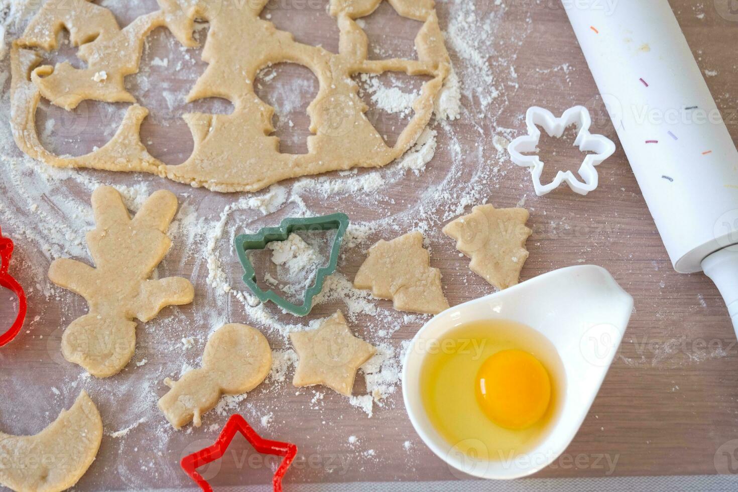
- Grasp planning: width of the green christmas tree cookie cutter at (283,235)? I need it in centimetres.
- About 4.2 cm.
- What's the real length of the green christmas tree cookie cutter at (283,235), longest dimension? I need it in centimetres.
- About 6.3 cm.
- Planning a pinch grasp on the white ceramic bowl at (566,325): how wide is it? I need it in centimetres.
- About 7.4 cm.
